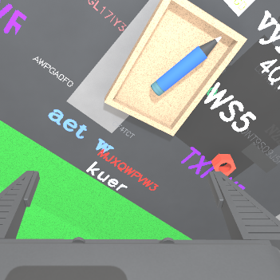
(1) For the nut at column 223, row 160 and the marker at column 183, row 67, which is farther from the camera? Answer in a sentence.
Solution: That's the nut.
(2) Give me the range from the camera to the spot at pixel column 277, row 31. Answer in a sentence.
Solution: I'd say 32.4 cm.
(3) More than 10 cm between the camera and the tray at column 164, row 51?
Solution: Yes
